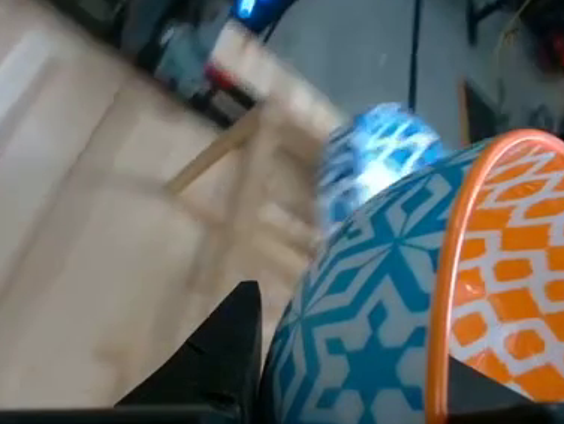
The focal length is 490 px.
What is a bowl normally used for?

Holding or serving food.

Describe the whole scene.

A patterned bowl with a blue and white outside and an orange and white inside is close to the camera, next to dark gripper fingers. Behind it is another blue and white patterned item, out of focus, near a pale wooden surface. The background is blurry, with a grey area and some dark clutter.

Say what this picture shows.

It shows a colourful patterned bowl up close at a gripper, with a blurry pale wooden surface and a cluttered background behind it.

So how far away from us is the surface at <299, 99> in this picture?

about 68.9cm

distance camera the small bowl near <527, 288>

about 14.1cm

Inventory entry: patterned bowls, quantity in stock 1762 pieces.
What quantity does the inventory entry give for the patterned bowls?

The entry gives 1762 pieces.

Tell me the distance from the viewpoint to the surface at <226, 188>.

about 54.4cm

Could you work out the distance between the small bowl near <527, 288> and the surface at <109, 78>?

about 46.2cm

